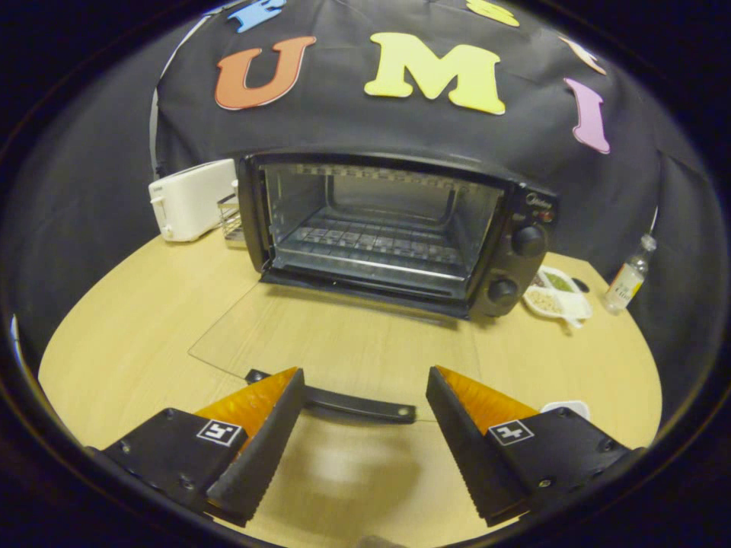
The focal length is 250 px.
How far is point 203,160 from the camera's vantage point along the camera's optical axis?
1.786 feet

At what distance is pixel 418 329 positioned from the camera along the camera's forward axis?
280 millimetres

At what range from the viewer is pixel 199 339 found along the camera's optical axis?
0.727 feet

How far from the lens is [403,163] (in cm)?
19.3

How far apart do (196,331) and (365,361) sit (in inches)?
7.93

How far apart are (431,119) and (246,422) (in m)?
0.67

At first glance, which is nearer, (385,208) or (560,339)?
(560,339)

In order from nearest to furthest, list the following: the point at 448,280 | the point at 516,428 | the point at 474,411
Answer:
the point at 516,428 < the point at 474,411 < the point at 448,280

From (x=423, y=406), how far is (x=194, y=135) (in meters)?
0.92

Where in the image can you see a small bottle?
(628,278)

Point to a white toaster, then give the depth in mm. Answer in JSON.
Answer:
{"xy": [190, 199], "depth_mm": 375}

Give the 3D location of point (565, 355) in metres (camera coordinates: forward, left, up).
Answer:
(0.232, -0.276, -0.128)

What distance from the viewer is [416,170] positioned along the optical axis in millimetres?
196

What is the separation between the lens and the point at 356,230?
0.39m

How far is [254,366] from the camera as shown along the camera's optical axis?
20.7 cm

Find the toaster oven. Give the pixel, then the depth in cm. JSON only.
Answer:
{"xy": [400, 228], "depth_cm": 40.2}

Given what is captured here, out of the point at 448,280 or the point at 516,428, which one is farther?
the point at 448,280

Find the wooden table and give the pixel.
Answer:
(133, 335)

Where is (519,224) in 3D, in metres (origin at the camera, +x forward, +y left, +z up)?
(0.199, -0.149, 0.056)

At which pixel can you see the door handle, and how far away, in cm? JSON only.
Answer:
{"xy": [340, 400], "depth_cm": 16.0}

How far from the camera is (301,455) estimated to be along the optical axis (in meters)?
0.13

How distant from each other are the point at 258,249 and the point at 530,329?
1.272ft
